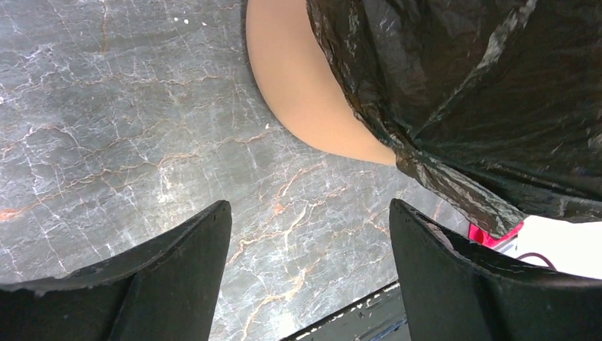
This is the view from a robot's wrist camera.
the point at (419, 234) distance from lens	10.5 centimetres
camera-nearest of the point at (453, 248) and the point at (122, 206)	The point at (453, 248)
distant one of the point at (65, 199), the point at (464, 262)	The point at (65, 199)
